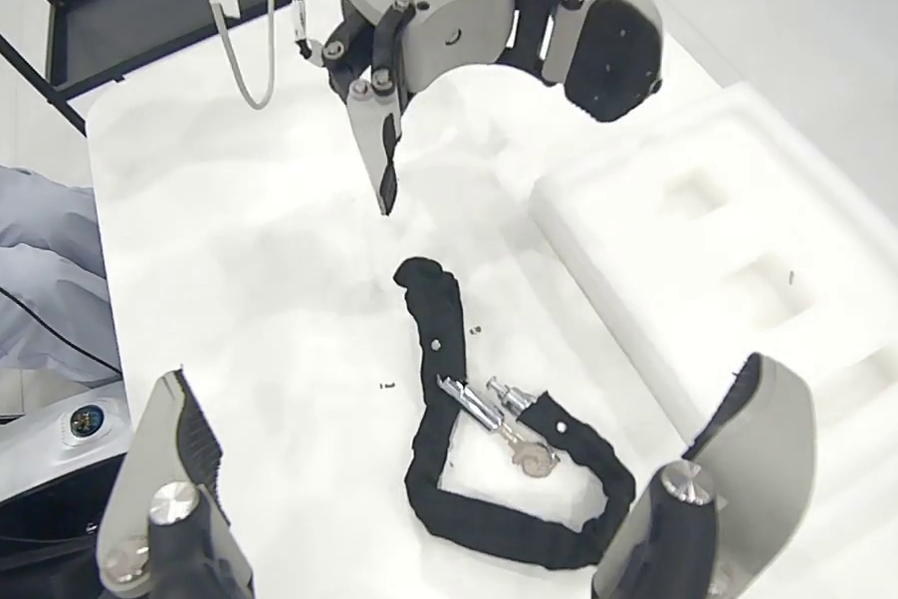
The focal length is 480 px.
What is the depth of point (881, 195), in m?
1.026
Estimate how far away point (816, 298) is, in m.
0.324
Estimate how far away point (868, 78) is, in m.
1.150
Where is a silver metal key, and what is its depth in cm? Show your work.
Pixel: (531, 456)
Opposite edges: (448, 377), (550, 471)
Apparent size = √((550 − 448)² + (471 − 377)²) = 139 px
True size ≈ 9.9 cm
Distance from the camera = focal length × true size / apparent size = 480 × 9.9 / 139 = 34.2 cm
